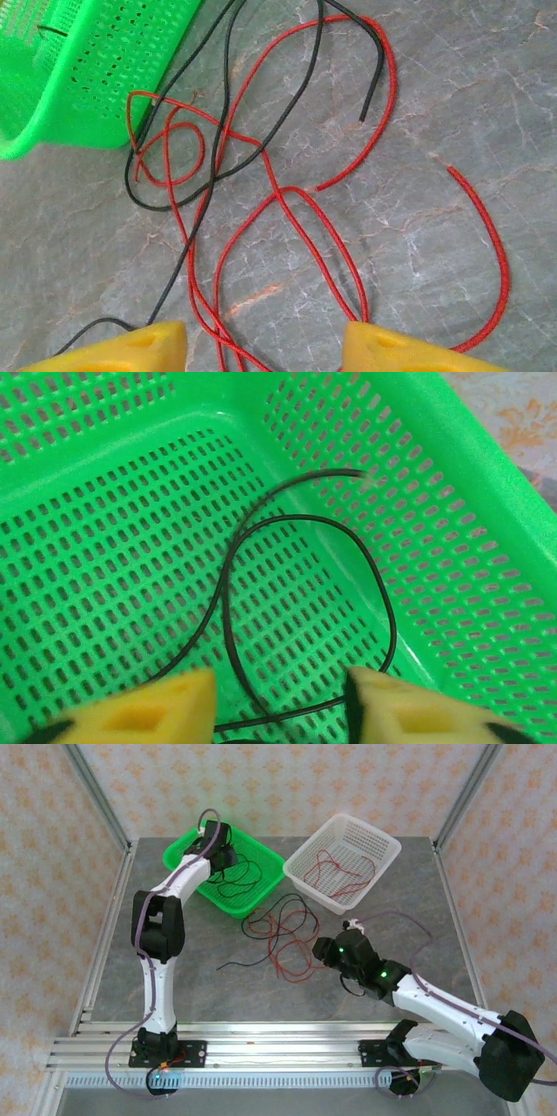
Do I correct left or right to get aligned with the green basket at (91,56)?
Answer: left
What forward distance along the gripper's pointing direction separates the fingertips from the green basket at (91,56) (cm)?
Answer: 22.8 cm
